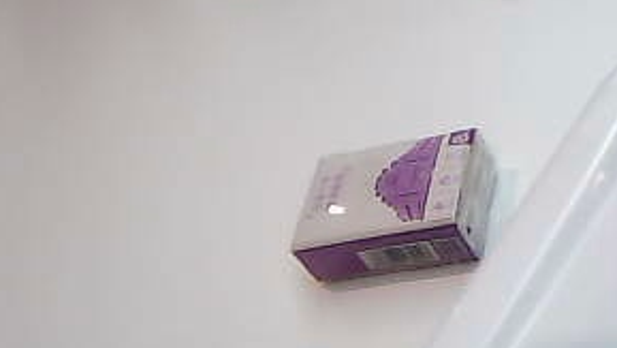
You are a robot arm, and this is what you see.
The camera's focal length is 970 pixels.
Prompt: Estimate how far from the lens the white-and-purple box @ [402, 203] is. (Unit: millimeters) Just the number.
Response: 380

Prompt: Give me a length estimate for the white-and-purple box @ [402, 203]. (Unit: millimeters) Just the number.
Response: 81

